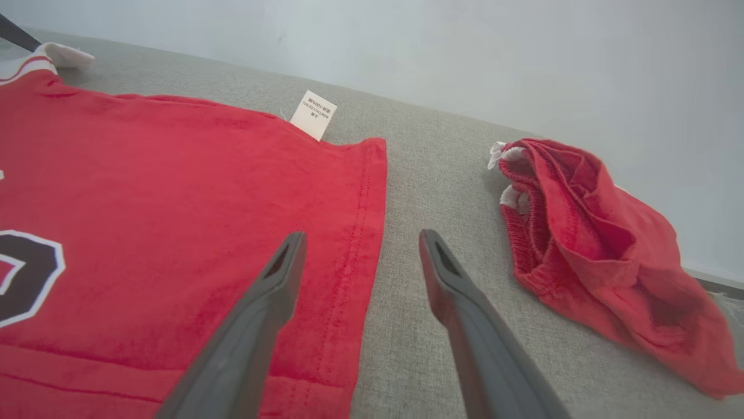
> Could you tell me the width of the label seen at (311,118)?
About 0.026m.
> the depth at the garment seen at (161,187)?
About 0.165m.
